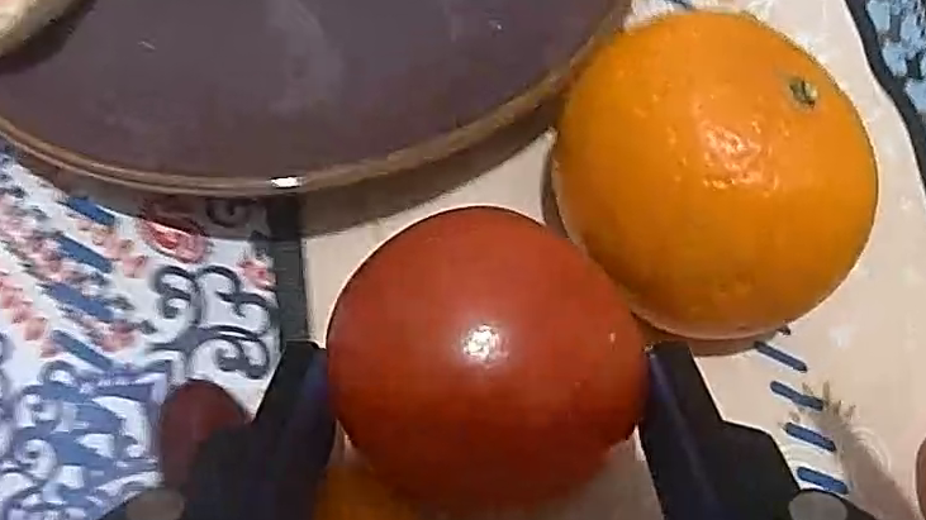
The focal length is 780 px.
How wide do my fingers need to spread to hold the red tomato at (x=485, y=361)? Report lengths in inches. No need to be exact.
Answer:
2 in
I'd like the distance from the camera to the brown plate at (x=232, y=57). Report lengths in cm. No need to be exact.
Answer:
17 cm
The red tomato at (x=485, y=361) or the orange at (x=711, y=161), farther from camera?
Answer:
the orange
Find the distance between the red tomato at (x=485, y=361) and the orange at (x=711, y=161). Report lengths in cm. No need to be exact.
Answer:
5 cm
